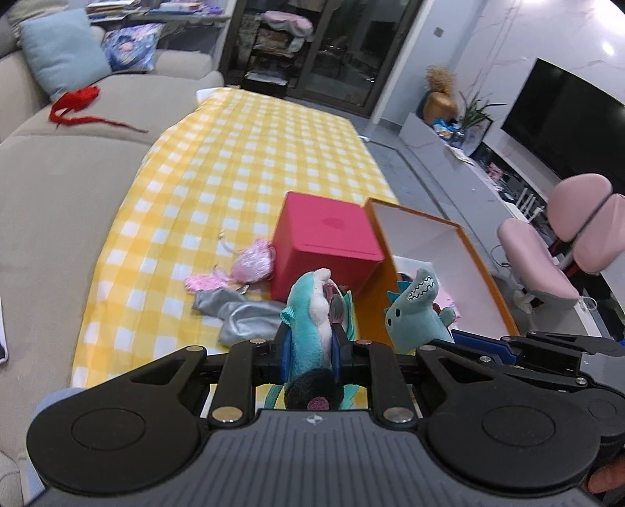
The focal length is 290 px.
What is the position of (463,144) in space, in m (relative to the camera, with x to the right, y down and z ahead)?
(1.214, -0.944, 2.017)

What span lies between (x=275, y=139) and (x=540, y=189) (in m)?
1.678

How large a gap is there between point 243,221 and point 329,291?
37.4cm

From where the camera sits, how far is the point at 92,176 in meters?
0.448

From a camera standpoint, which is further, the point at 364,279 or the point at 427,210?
the point at 427,210

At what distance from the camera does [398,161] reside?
213.1 cm

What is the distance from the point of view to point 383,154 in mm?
2142

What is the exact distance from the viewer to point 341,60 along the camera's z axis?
2.415m

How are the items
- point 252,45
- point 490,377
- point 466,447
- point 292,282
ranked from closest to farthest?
point 466,447, point 490,377, point 292,282, point 252,45

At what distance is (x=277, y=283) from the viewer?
368mm

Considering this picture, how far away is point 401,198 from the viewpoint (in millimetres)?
1684

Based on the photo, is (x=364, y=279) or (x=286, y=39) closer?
(x=364, y=279)

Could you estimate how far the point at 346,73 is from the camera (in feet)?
8.297

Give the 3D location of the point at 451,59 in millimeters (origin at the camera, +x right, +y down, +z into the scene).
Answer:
(1385, -2031, 2176)

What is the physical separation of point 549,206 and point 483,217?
2.380 ft

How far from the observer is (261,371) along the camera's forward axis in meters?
0.094

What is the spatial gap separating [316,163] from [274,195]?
215 mm
